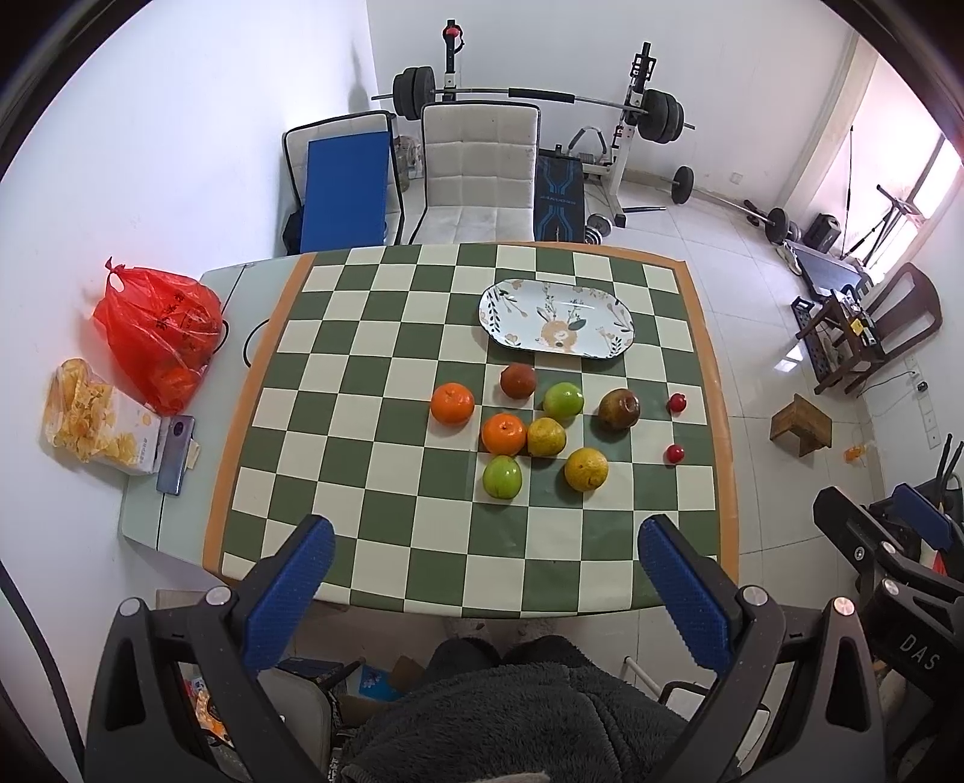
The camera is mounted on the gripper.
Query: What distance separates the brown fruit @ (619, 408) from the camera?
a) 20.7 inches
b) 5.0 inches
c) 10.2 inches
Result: a)
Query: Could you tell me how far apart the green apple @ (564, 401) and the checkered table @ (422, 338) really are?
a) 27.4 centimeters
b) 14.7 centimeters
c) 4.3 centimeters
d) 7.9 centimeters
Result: a)
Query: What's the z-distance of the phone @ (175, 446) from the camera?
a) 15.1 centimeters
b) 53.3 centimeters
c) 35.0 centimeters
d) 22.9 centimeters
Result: b)
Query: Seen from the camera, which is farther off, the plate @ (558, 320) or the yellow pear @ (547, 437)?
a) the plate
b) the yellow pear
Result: a)
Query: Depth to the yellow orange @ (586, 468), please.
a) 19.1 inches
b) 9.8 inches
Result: a)
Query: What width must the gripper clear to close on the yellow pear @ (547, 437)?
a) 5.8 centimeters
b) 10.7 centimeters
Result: a)
